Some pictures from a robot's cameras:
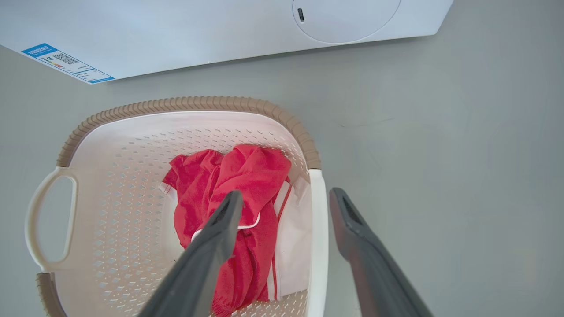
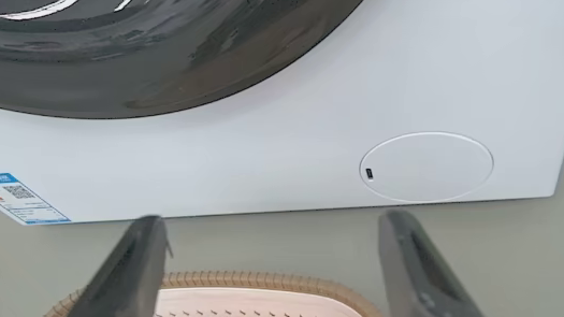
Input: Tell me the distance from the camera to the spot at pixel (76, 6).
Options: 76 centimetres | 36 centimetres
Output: 36 centimetres
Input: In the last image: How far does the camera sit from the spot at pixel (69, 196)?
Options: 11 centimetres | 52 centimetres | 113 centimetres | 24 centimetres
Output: 52 centimetres
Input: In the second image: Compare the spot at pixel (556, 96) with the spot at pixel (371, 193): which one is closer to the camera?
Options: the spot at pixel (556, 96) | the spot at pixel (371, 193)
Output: the spot at pixel (556, 96)
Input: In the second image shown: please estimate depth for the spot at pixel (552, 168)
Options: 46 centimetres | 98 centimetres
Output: 46 centimetres
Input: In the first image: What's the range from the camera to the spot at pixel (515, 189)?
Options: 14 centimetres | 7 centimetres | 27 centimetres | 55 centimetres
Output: 27 centimetres
